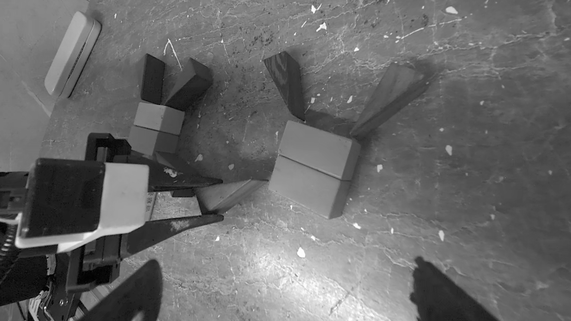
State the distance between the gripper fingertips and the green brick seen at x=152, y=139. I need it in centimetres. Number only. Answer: 27.4
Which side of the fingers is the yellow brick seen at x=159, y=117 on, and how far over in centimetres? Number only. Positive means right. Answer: -16.4
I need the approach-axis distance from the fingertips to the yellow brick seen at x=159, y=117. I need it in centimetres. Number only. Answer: 21.8
